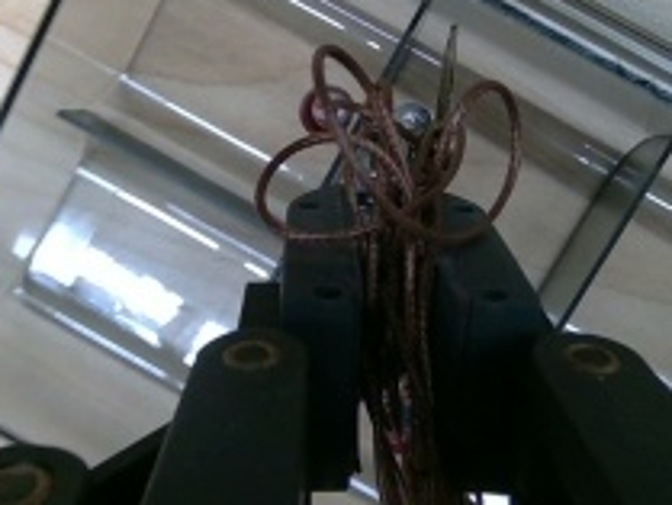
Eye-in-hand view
(1) How far back from the surface at 474,374 is the surface at 11,400 along the optical axis, in centimetres? Round it.
Solution: 11 centimetres
(2) Does the surface at 313,181 or the surface at 233,419 sit farther from the camera?
Solution: The surface at 313,181
(3) what's the real distance the surface at 130,381 to the surface at 609,236
In centimetres, please. Round it.
Solution: 13 centimetres
(4) distance camera the surface at 130,381
In centimetres, please. Round it.
Solution: 19 centimetres
